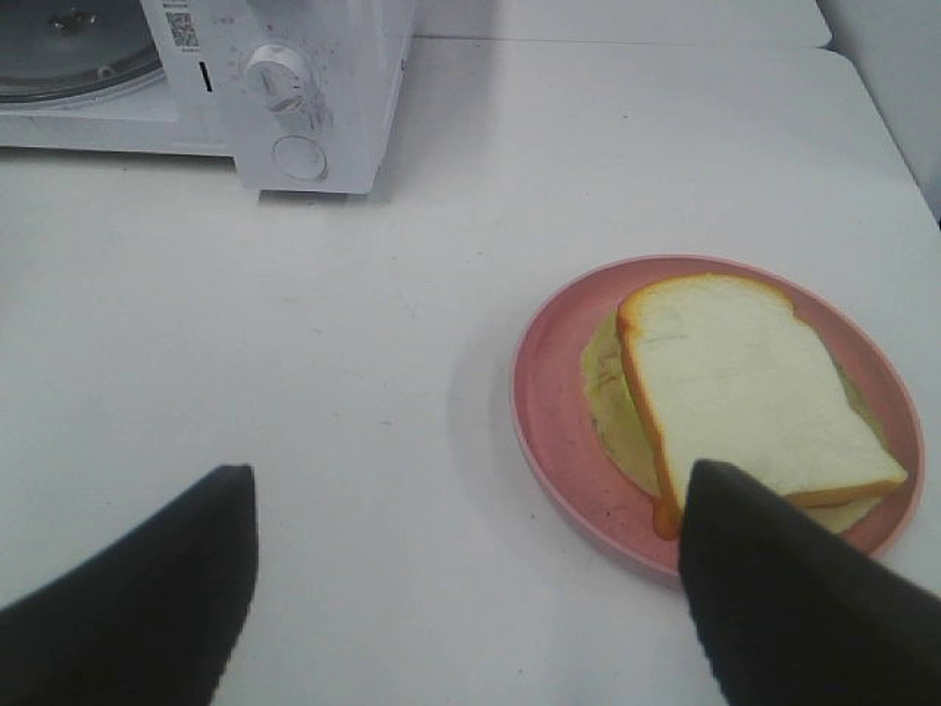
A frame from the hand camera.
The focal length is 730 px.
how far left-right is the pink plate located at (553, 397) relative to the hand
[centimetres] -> Right 5.3 cm.
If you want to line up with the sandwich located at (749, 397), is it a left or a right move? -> Right.
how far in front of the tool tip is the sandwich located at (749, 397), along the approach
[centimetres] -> 22.4 cm.
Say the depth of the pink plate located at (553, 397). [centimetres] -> 41.8 cm.
